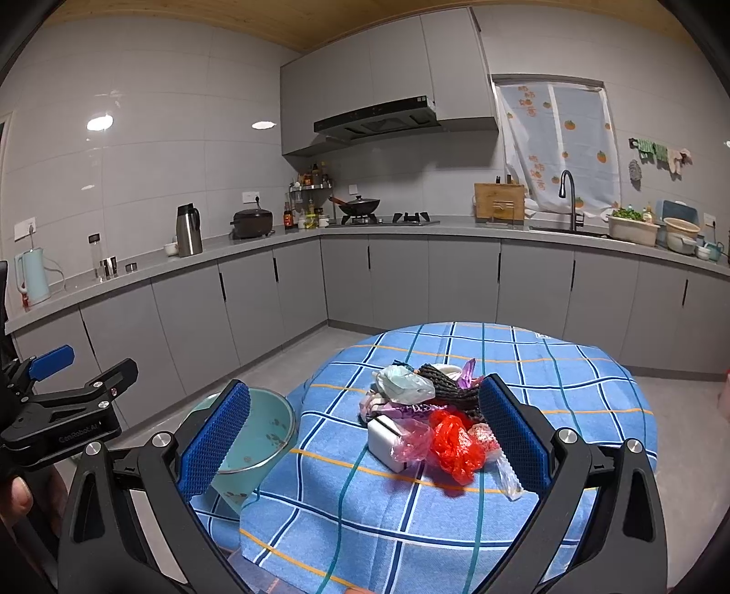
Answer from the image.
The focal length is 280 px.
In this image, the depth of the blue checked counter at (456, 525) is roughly 0.21 meters.
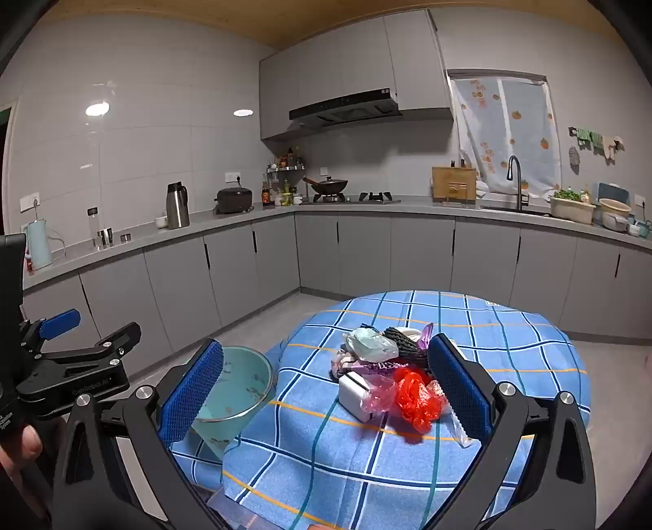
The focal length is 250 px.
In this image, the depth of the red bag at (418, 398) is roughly 0.26 meters.
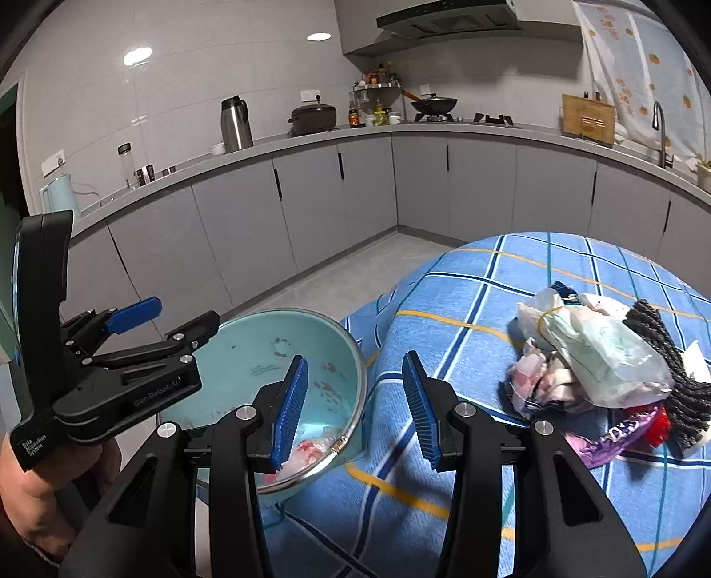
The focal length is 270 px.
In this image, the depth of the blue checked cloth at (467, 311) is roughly 0.25 meters.
